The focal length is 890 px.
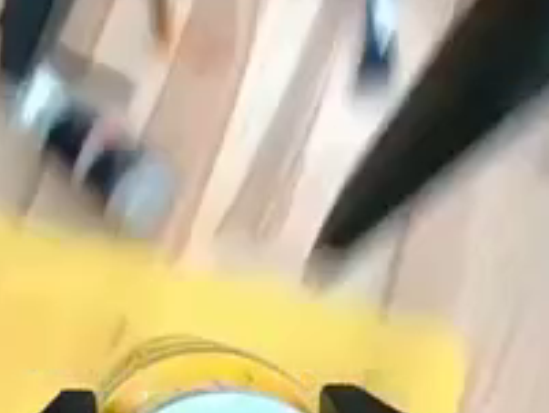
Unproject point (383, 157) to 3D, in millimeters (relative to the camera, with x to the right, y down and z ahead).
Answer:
(18, -8, 159)

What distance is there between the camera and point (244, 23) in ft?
1.66

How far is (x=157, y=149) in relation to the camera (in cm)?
46.9

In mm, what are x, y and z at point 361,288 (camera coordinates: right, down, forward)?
(40, 39, 430)

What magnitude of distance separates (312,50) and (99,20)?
123 mm

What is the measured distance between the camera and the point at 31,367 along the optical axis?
0.41 m

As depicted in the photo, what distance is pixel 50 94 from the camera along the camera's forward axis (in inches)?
17.93

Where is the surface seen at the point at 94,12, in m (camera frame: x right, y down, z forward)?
(-0.105, -0.111, 0.514)

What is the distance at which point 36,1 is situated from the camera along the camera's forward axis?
14.2 cm

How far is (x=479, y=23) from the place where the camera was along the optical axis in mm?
163

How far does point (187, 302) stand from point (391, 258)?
100mm

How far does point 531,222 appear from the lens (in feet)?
1.45

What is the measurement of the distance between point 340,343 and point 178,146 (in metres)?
0.15

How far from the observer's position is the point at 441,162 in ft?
0.49

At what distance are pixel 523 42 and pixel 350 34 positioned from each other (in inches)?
14.25

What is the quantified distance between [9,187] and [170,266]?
10.3cm

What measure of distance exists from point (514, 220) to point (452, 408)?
13.0cm

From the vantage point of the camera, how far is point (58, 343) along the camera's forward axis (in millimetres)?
419
